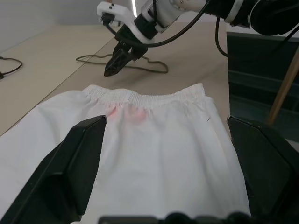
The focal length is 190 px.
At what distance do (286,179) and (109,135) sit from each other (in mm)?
239

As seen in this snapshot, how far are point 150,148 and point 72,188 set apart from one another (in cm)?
19.3

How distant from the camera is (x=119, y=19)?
33.0cm

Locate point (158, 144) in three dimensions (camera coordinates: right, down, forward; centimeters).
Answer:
(1.3, 4.4, 25.5)

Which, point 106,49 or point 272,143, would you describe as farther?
point 106,49

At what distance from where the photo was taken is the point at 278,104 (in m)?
0.805

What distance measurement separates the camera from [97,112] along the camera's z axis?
1.059 feet

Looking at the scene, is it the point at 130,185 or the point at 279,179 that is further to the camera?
the point at 130,185

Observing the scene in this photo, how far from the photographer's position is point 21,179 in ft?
0.800

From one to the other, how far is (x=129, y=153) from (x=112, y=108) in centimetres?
10.8

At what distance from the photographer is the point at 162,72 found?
1.397 feet

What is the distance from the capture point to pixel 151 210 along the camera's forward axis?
19.1cm

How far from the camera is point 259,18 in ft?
0.896

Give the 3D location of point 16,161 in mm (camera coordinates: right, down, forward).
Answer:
(-194, 72, 265)

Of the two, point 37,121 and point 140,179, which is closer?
point 140,179

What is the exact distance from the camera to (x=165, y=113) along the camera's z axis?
0.968ft

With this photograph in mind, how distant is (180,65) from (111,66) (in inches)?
6.54
